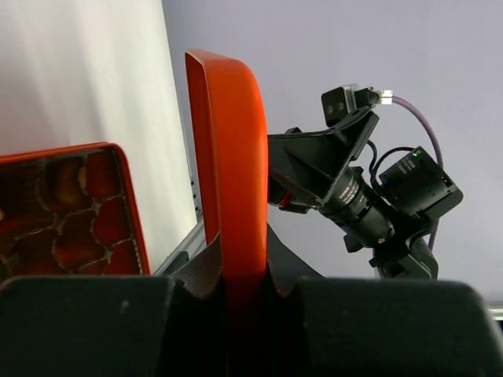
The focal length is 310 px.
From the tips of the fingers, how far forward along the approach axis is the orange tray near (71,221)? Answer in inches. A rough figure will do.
about 2 inches
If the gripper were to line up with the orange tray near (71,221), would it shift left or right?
left
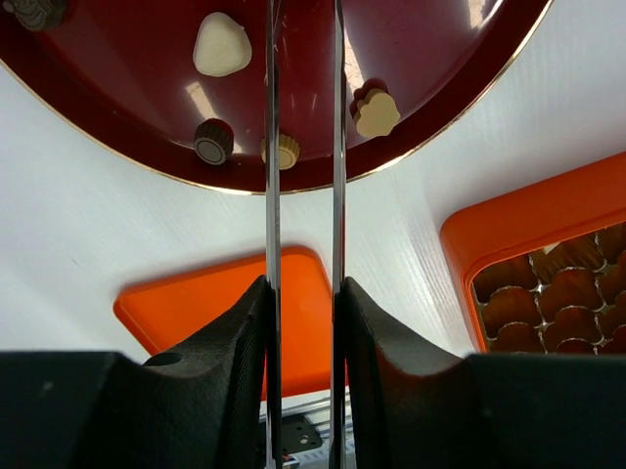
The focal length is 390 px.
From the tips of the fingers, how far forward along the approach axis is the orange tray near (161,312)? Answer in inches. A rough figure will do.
about 3 inches
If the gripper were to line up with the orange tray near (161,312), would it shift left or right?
left
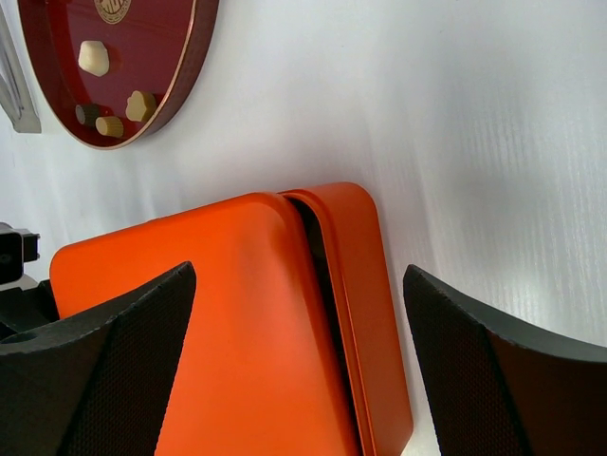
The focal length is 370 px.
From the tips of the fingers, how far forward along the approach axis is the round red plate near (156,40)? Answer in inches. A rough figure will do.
about 10 inches
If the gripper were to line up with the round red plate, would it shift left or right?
left
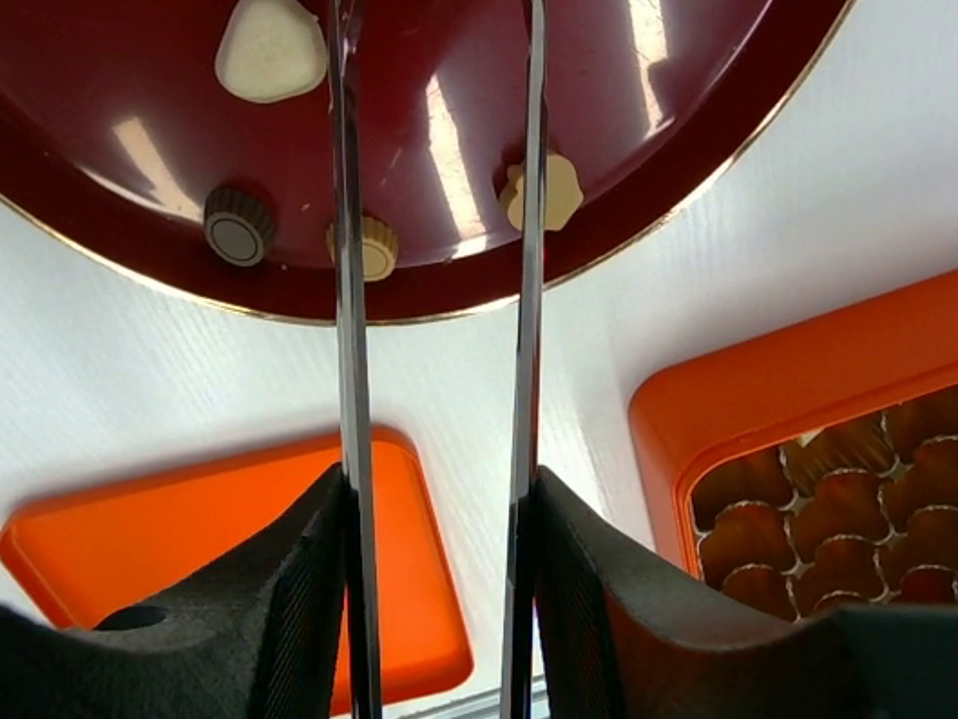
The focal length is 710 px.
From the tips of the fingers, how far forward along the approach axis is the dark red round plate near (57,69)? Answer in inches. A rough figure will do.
about 5 inches
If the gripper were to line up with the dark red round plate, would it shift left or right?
left
